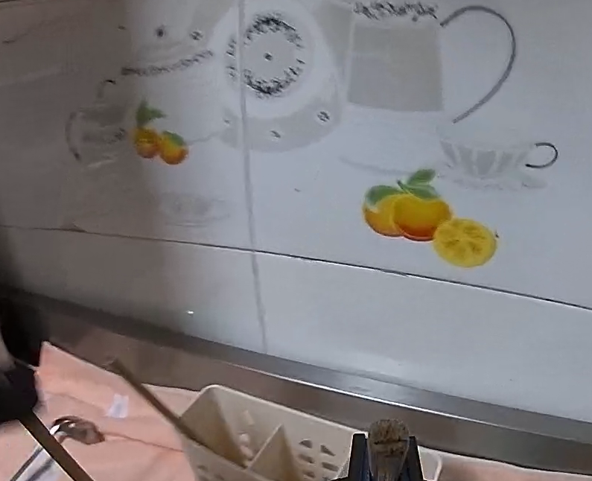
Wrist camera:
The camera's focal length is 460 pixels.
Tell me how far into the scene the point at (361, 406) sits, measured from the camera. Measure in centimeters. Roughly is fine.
About 38 cm from the camera.
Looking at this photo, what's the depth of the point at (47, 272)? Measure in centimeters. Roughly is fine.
Somewhere near 58 cm.
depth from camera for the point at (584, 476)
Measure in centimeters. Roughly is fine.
The depth is 29 cm.
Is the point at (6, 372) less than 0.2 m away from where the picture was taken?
yes
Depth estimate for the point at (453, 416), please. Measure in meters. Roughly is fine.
Around 0.34 m.
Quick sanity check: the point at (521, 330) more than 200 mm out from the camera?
yes
